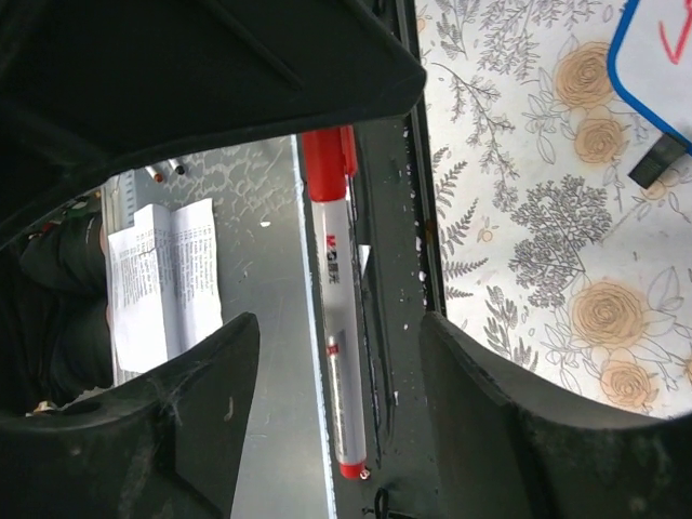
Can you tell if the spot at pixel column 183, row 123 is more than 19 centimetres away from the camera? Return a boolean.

false

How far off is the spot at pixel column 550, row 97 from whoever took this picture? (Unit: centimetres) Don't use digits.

thirty centimetres

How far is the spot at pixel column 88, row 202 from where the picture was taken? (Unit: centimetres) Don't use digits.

eighty-two centimetres

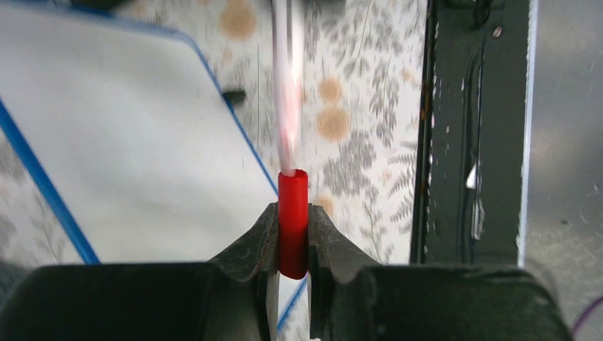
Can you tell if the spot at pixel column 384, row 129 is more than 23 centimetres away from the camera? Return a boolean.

true

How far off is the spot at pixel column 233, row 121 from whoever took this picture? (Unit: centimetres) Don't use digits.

thirty-four centimetres

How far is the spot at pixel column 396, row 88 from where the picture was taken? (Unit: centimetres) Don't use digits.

thirty-eight centimetres

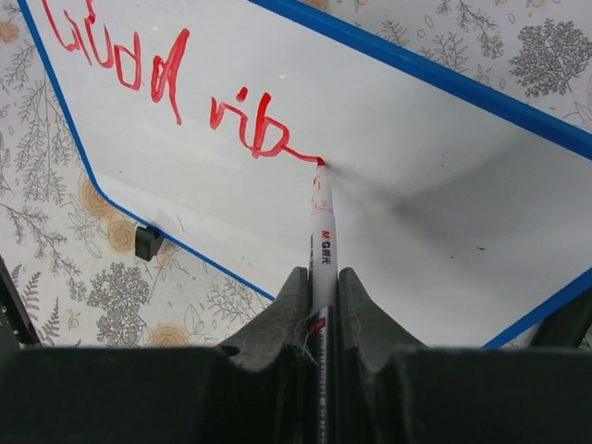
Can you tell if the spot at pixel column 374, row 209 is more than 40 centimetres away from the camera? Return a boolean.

false

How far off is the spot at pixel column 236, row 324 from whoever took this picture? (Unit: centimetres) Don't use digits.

thirty-four centimetres

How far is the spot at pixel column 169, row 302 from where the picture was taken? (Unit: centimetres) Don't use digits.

thirty-five centimetres

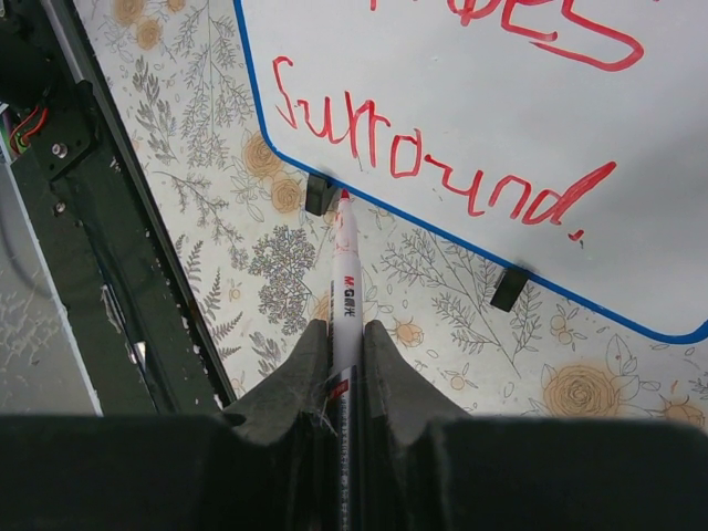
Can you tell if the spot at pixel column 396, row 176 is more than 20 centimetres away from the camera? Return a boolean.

true

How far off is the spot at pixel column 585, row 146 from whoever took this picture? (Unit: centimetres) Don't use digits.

twenty-one centimetres

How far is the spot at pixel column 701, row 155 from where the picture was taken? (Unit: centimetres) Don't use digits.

eighteen centimetres

